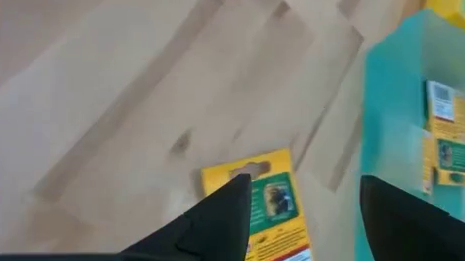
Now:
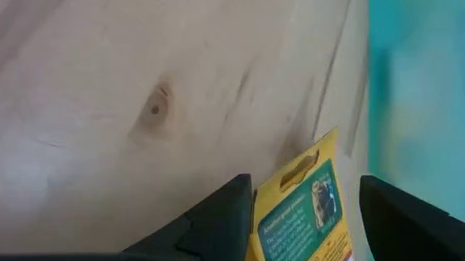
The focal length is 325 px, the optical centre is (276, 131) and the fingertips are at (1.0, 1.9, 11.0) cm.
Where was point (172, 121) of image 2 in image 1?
[188, 151]
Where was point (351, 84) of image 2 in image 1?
[339, 142]
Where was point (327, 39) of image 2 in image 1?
[312, 112]
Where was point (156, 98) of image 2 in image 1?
[181, 140]
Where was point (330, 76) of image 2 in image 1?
[314, 135]
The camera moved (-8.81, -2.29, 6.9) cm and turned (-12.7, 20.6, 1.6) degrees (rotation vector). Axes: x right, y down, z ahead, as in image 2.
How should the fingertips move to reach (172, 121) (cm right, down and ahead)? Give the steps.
In image 1: (188, 151)
Lens distortion: small
Corrected for the turn = (188, 151) rotated by (12.7, -20.6, -1.6) degrees = (39, 79)
Parallax in x = 39 - 172 = -133 px
Pixels from centre = 39 - 276 = -237 px
Depth = (focal length · move right - pixels from centre · move ahead) / parallax = (325 · (-8.81) - (-237) · 6.9) / (-133) = (-2863.25 - (-1635.3)) / (-133) = -1227.95 / (-133) = 9.2 cm
Right of the camera = (x - centre x) · depth / focal length = (172 - 276) · 9.2 / 325 = -2.9 cm
Down from the camera = (y - centre y) · depth / focal length = (121 - 131) · 9.2 / 325 = -0.3 cm
From the fingertips = (right, down, depth) - fingertips = (-2.9, -0.3, 9.2) - (1.0, 1.9, 11.0) = (-3.9, -2.2, -1.8) cm
If I closed now, would that point be between the fingertips? no
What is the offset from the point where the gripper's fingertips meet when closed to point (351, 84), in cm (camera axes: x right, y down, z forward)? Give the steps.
In image 1: (339, 142)
Lens distortion: small
Corrected for the turn = (339, 142) rotated by (12.7, -20.6, -1.6) degrees = (220, 68)
Parallax in x = 220 - 351 = -131 px
Pixels from centre = 220 - 276 = -56 px
Depth = (focal length · move right - pixels from centre · move ahead) / parallax = (325 · (-8.81) - (-56) · 6.9) / (-131) = (-2863.25 - (-386.4)) / (-131) = -2476.85 / (-131) = 18.9 cm
Right of the camera = (x - centre x) · depth / focal length = (351 - 276) · 18.9 / 325 = 4.4 cm
Down from the camera = (y - centre y) · depth / focal length = (84 - 131) · 18.9 / 325 = -2.7 cm
From the fingertips = (right, down, depth) - fingertips = (4.4, -2.7, 18.9) - (1.0, 1.9, 11.0) = (3.4, -4.6, 7.9) cm
If I closed now, would that point be between the fingertips? no
